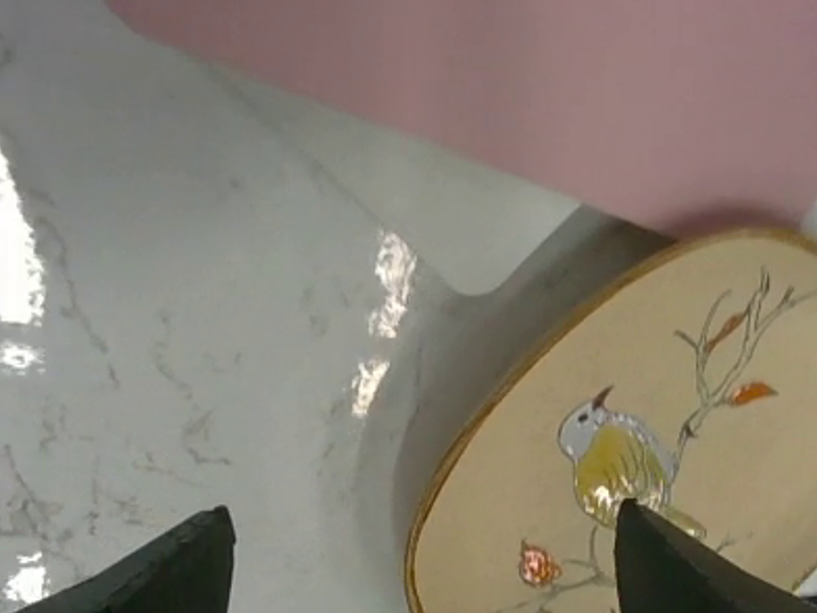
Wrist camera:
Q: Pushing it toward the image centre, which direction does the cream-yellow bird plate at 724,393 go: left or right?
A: Left
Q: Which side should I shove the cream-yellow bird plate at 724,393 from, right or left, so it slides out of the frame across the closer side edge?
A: Left
